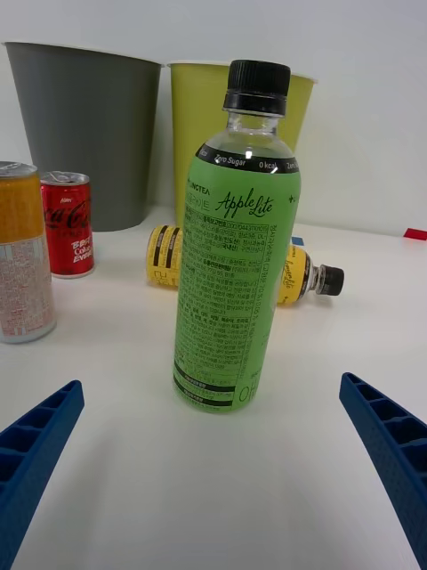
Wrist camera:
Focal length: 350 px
[request] As the camera sees it, on which side, left or right, is the yellow bottle near (164, 252) free to be touched without a sideways swipe also catching the green bottle near (242, 197)?
[reply] left
[request] Is it accurate to tell a viewer of this photo that the green bottle near (242, 197) sits on the left side of the yellow bottle near (164, 252)?
[reply] no
[request] Does hugging the right side of the frame give less or more clearance from the gray bin near (101, 118) than hugging the left side?
[reply] more
